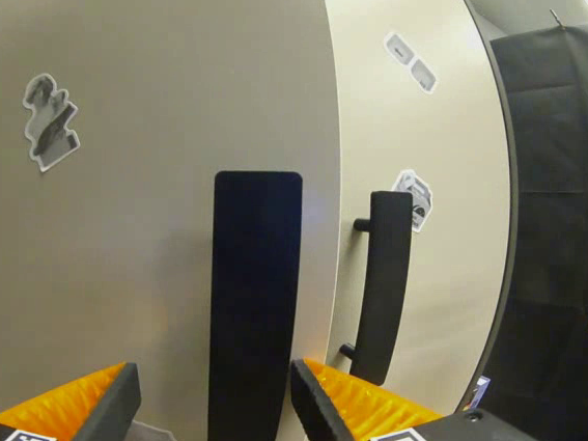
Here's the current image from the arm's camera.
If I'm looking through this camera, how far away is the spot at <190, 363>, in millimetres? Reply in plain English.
The distance between the lens and the spot at <190, 363> is 140 millimetres.
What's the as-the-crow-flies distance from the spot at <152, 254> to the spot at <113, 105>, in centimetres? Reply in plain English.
distance from the spot at <152, 254> to the spot at <113, 105> is roughly 8.5 centimetres
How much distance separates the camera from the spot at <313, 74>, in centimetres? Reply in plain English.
Along the camera's viewing axis, the spot at <313, 74> is 13.8 centimetres out.
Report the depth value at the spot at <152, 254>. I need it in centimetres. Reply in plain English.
The spot at <152, 254> is at a depth of 13.7 centimetres.
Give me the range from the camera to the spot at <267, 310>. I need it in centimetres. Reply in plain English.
The camera sees the spot at <267, 310> at a depth of 13.7 centimetres.
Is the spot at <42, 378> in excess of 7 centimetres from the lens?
Yes.
